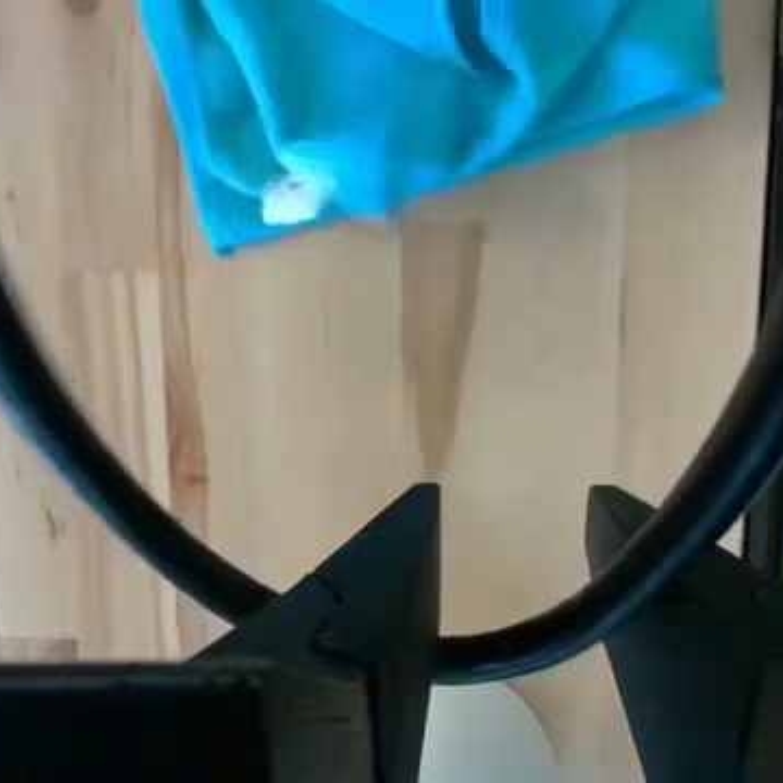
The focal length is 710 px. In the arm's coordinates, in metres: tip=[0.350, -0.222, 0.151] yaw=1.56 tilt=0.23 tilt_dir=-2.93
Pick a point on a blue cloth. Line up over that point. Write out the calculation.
Blue cloth: at (390, 96)
Where the gripper would land: (509, 393)
Offset right in the picture ≈ -0.043 m
Offset up in the picture ≈ 0.108 m
Picture right, in the arm's axes = (cos(yaw), sin(yaw)) = (cos(1.56), sin(1.56)) = (0.011, 1.000)
Picture up, in the arm's axes = (-sin(yaw), cos(yaw)) = (-1.000, 0.011)
Move = offset right · picture right + offset up · picture up = -0.043 · (0.011, 1.000) + 0.108 · (-1.000, 0.011) = (-0.108, -0.042) m
New position = tip + move = (0.350, -0.222) + (-0.108, -0.042) = (0.242, -0.264) m
Distance to move = √((-0.108)² + (-0.042)²) = 0.116 m
Lined up already (within 0.02 m)? 0.116 ≥ 0.02, so no
